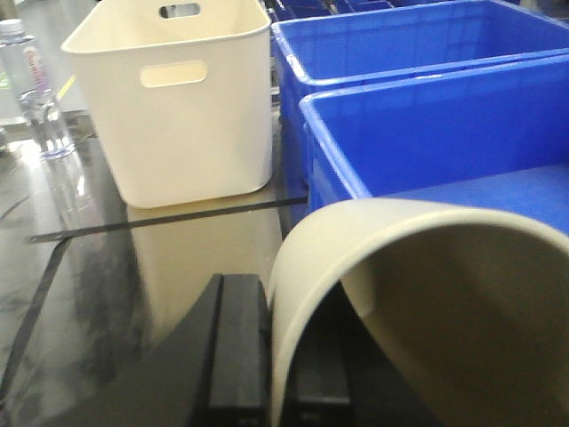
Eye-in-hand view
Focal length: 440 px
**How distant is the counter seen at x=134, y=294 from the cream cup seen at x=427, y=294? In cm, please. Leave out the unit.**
40.9

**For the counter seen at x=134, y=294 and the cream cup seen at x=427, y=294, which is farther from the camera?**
counter

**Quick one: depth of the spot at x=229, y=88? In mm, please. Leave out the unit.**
535

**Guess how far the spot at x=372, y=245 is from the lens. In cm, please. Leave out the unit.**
8.7

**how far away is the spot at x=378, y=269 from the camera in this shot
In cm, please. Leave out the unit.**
17.3

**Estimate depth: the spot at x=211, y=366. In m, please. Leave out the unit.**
0.080

